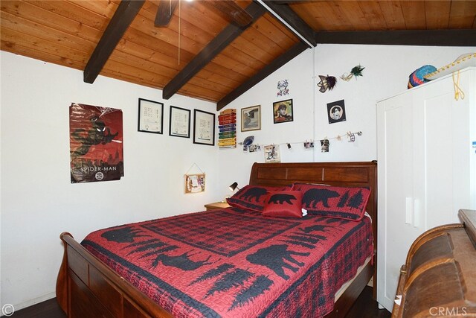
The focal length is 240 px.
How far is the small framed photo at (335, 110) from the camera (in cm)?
292.4
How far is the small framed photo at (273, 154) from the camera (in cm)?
351.4
